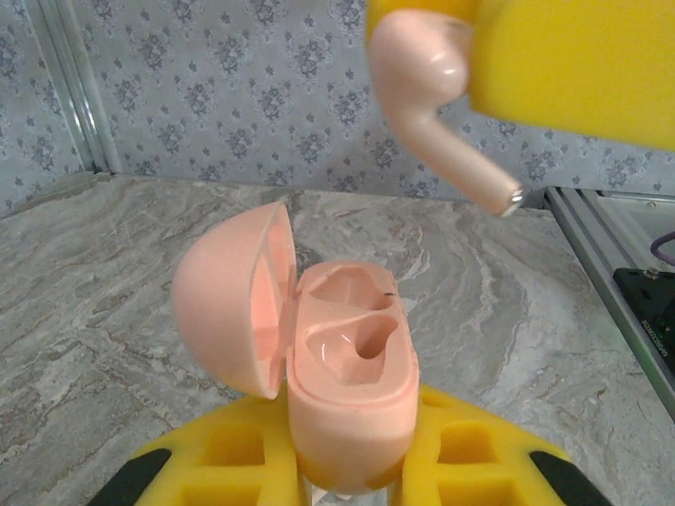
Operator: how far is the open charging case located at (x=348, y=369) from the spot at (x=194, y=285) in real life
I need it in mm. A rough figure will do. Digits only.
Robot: 27
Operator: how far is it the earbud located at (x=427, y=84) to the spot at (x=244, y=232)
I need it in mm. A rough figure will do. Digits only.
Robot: 37
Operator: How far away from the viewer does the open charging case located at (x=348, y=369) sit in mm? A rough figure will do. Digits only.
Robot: 67
